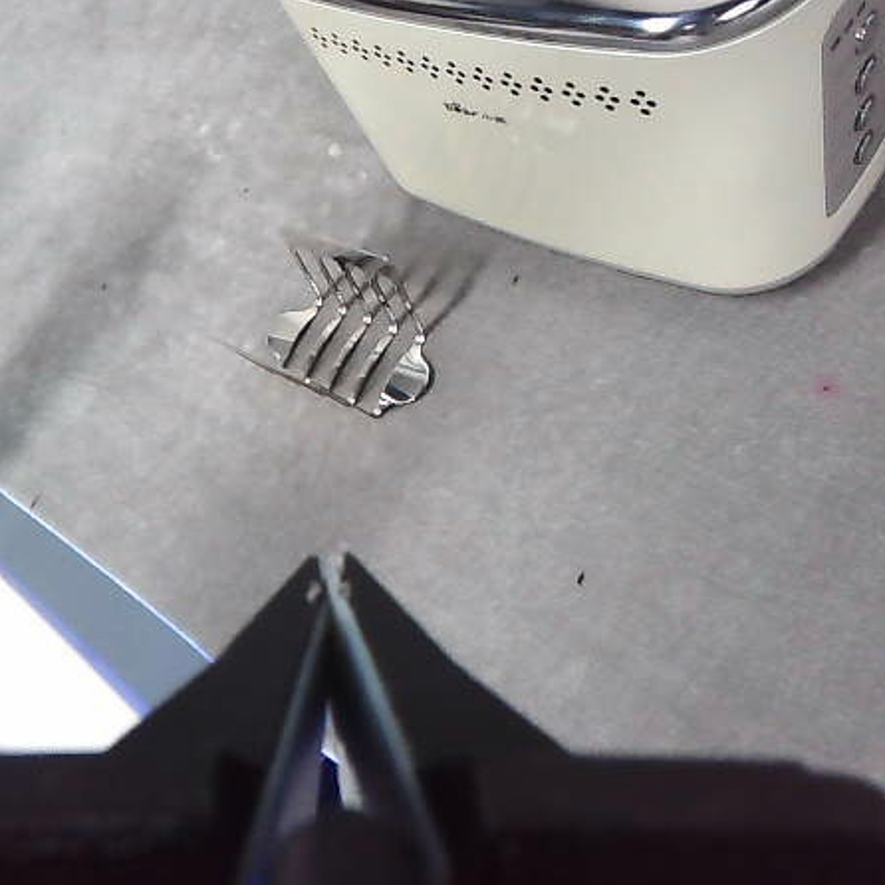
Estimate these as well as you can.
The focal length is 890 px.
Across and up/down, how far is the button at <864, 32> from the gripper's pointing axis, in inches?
right by 7.0 inches, up by 3.2 inches
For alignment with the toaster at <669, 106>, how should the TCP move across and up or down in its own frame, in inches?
right by 4.5 inches, up by 2.2 inches
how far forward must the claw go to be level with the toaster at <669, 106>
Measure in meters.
0.216 meters
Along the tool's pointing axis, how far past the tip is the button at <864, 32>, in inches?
8.7 inches
